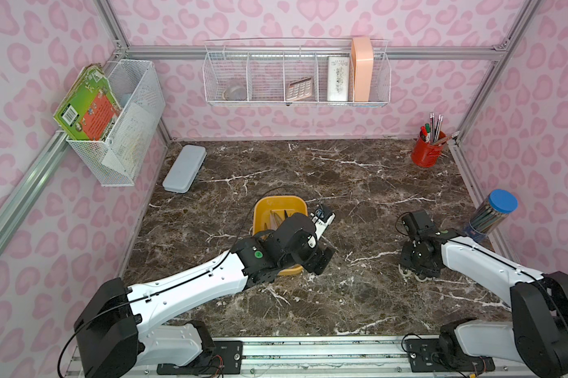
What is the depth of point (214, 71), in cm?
99.4
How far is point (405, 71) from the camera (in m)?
1.053
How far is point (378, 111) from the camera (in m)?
1.185
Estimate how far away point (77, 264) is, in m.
0.784
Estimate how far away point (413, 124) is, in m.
1.225
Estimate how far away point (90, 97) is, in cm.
74.2
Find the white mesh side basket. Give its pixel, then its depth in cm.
(106, 114), 79.5 cm
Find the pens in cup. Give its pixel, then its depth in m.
(430, 132), 1.105 m
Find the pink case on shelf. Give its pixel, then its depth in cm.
(362, 50), 83.1 cm
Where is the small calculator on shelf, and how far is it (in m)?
(303, 88), 0.959 m
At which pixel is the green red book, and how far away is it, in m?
(88, 112), 0.729 m
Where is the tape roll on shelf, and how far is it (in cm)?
(233, 93), 94.6 cm
